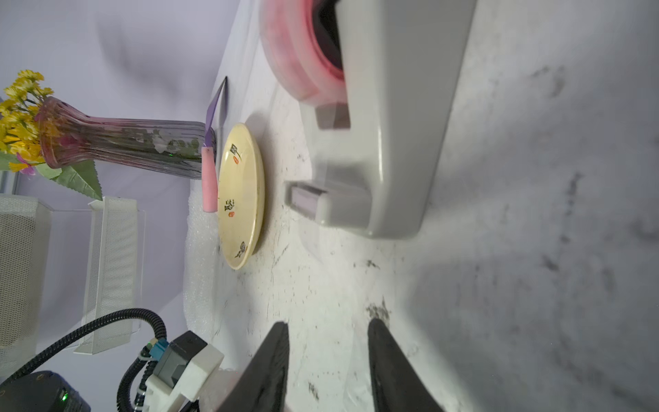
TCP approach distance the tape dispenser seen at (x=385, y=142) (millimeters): 17
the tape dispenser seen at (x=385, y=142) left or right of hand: right
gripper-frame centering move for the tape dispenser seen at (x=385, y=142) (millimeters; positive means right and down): [20, -70]
